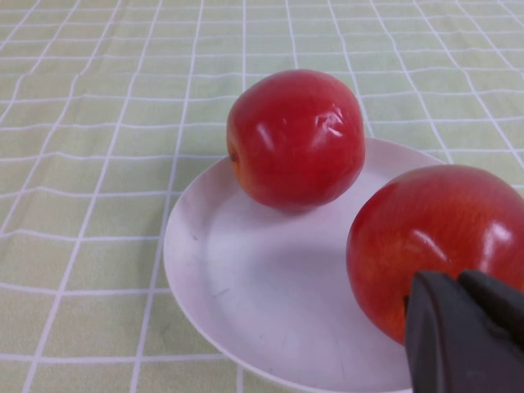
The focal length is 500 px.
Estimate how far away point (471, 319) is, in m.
0.088
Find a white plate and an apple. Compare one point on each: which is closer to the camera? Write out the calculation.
White plate: pixel (257, 276), depth: about 27.0 cm
Apple: pixel (295, 130), depth: about 24.5 cm
Depths: 24.5 < 27.0
Closer: apple
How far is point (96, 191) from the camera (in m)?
0.328
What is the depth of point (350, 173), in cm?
26.8
